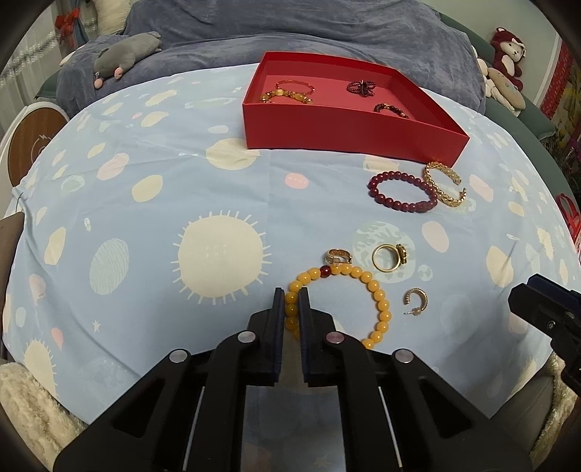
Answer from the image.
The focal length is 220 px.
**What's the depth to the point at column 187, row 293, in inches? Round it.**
Around 5 inches

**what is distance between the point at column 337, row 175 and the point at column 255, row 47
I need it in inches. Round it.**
Around 33 inches

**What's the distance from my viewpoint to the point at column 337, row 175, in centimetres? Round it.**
Around 19 centimetres

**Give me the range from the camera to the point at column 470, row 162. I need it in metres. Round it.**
Around 0.23 metres

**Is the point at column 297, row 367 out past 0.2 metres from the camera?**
No

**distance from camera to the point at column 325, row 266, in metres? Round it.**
Around 0.14 metres

